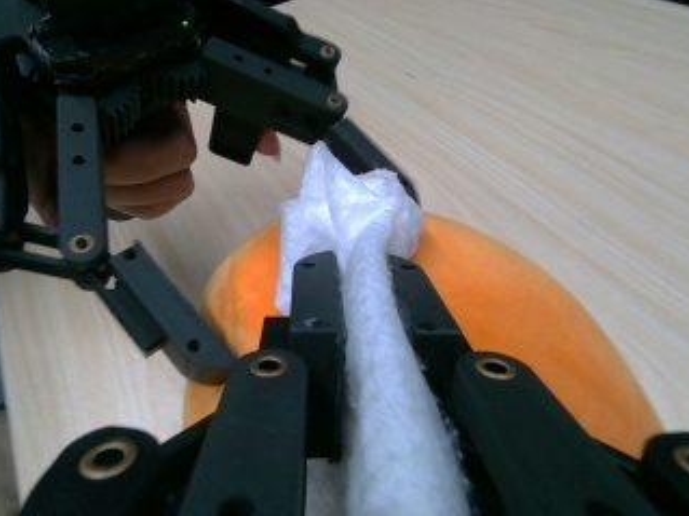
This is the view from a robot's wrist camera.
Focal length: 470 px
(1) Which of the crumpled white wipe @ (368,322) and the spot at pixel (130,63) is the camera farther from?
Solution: the spot at pixel (130,63)
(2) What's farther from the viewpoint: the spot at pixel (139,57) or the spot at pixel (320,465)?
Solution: the spot at pixel (139,57)
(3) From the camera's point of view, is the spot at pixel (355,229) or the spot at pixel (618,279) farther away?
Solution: the spot at pixel (618,279)
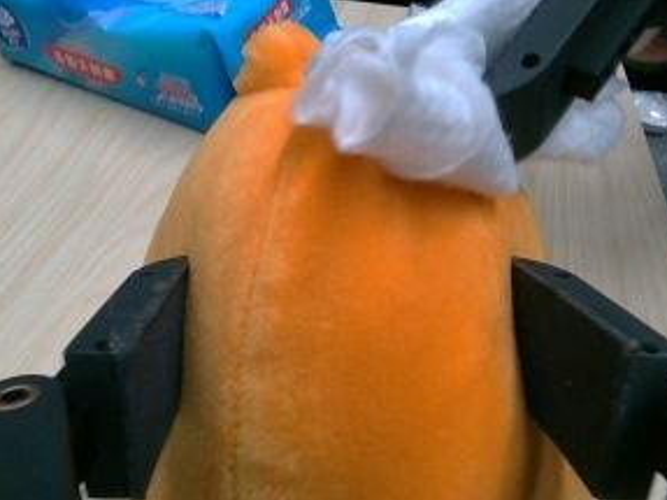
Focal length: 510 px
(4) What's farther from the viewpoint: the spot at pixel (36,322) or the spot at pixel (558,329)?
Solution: the spot at pixel (36,322)
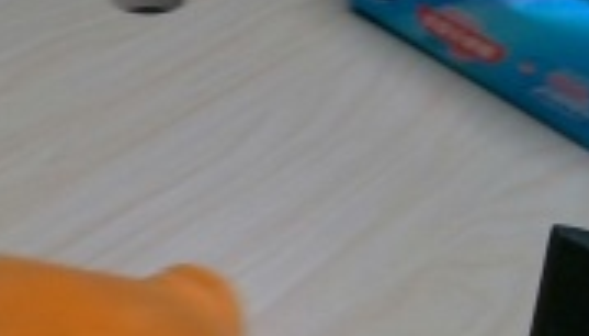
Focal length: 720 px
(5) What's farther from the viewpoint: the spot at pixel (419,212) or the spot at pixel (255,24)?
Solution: the spot at pixel (255,24)
